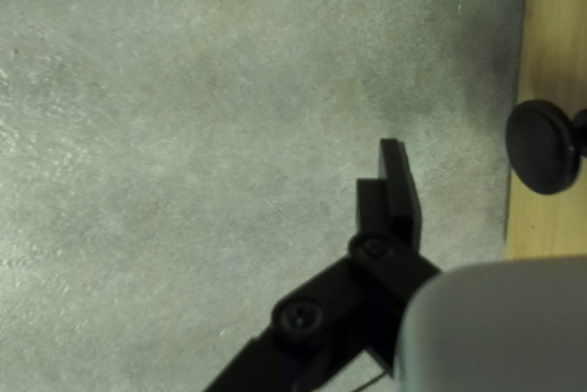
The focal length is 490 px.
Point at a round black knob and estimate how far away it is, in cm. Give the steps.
Location: (552, 169)
Edge pixels: (549, 193), (563, 113)
Span in pixels = sqrt((563 - 549)^2 + (193 - 113)^2) = 81 px
Actual span: about 2.8 cm
Depth = focal length * actual span / span in pixels = 490 * 2.8 / 81 = 16.9 cm
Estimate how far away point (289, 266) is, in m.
0.20
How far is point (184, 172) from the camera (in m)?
0.17
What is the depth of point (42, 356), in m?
0.17
